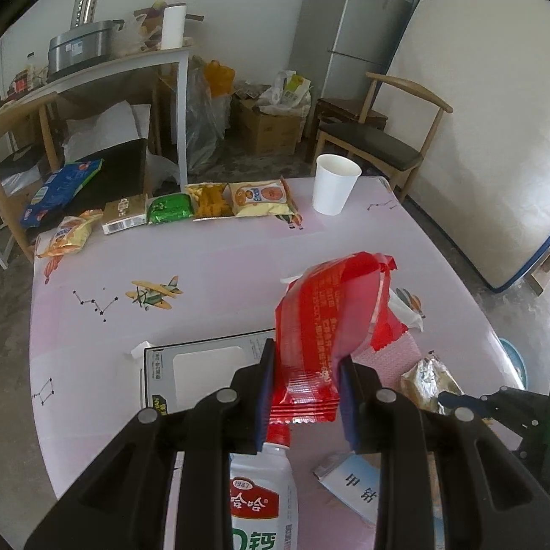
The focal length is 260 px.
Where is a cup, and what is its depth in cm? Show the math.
Pixel: (337, 172)
Edge pixels: (314, 183), (353, 187)
Size in pixels = √((353 − 314)² + (187 − 183)²) = 39 px
Actual size ≈ 6.0 cm
Depth = focal length × actual size / size in pixels = 260 × 6.0 / 39 = 40.0 cm
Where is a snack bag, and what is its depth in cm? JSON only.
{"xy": [253, 197], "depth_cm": 37.3}
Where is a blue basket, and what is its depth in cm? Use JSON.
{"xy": [518, 361], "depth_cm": 62.2}
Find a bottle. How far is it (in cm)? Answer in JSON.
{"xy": [274, 497], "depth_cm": 13.0}
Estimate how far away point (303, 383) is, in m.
0.098
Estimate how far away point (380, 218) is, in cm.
44.5
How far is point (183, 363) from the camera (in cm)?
20.3
